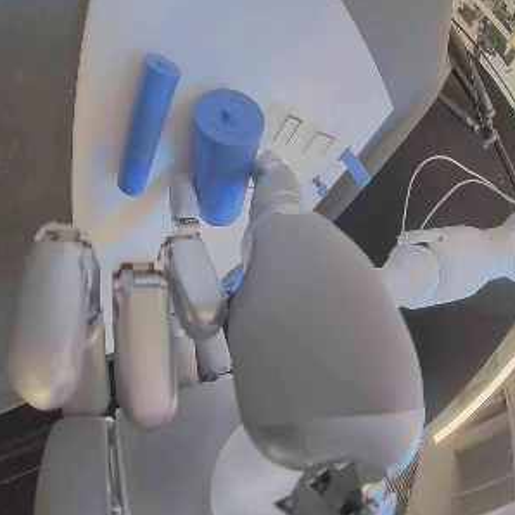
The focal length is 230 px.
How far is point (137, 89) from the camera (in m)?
0.078
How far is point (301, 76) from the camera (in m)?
0.133
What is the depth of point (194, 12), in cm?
7.1
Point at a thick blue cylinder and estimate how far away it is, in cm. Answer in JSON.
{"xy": [158, 78], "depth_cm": 7.2}
